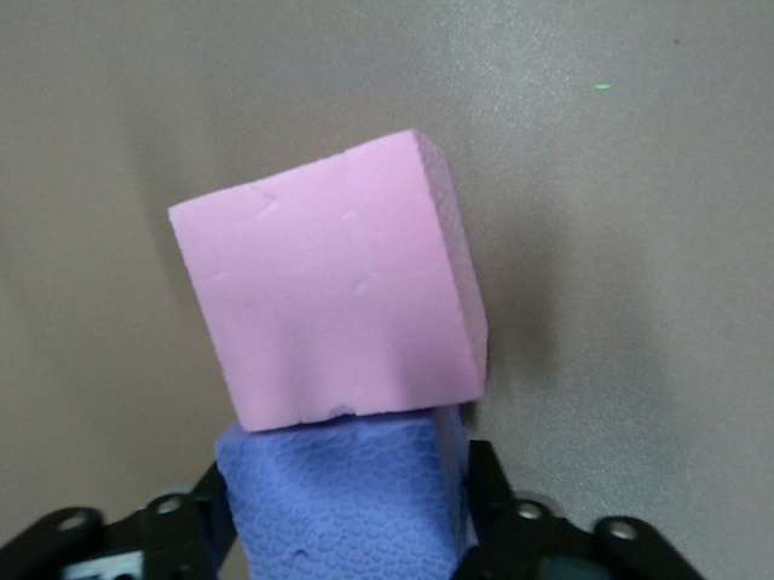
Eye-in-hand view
- How far is the pink block from the end effector fingertips?
- 9.1 centimetres
